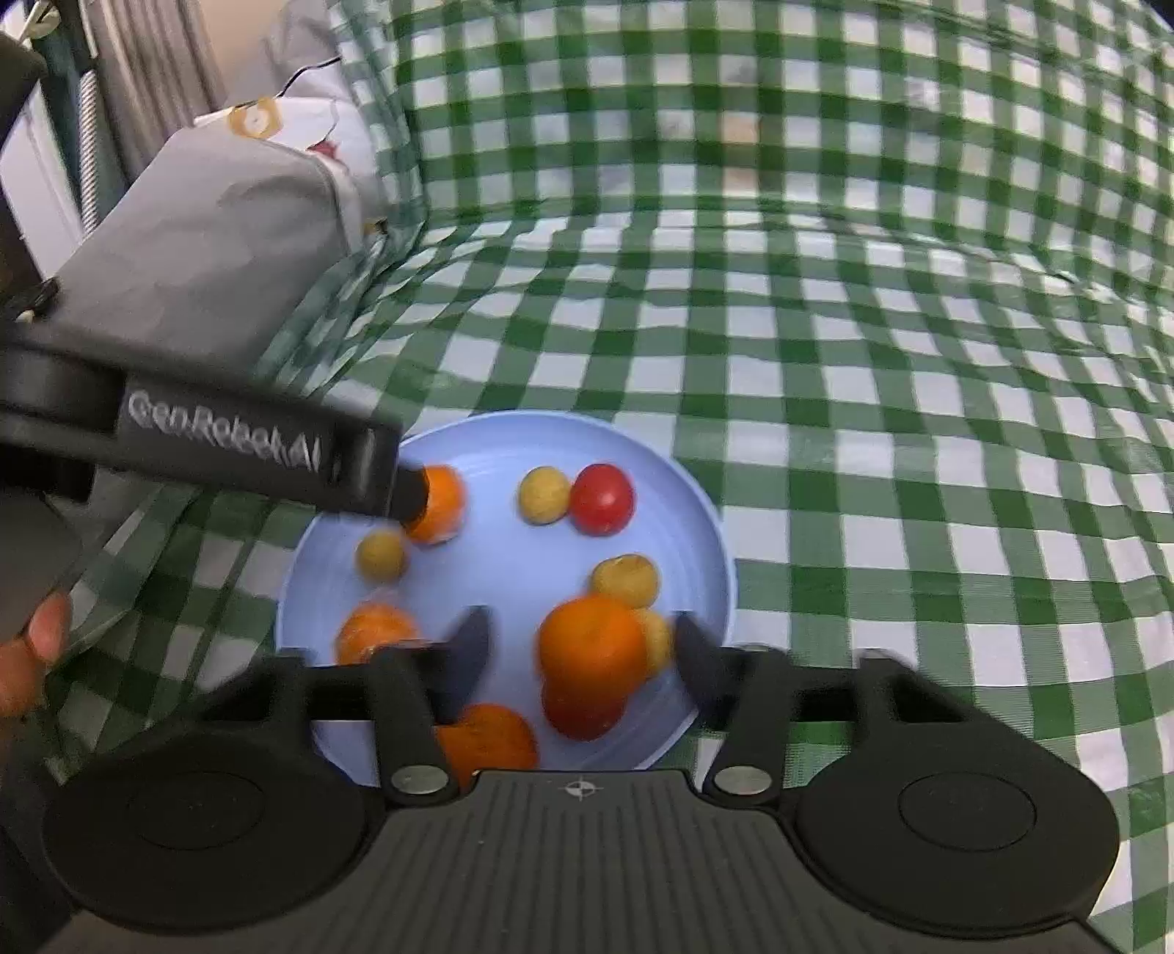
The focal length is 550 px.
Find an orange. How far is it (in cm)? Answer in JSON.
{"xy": [591, 646], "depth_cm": 17.7}
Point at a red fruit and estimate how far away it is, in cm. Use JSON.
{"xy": [584, 709], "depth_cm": 17.9}
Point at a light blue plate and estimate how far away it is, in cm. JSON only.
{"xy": [690, 514], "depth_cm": 23.4}
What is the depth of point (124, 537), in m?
0.24
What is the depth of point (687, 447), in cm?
28.5
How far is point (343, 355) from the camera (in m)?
0.36
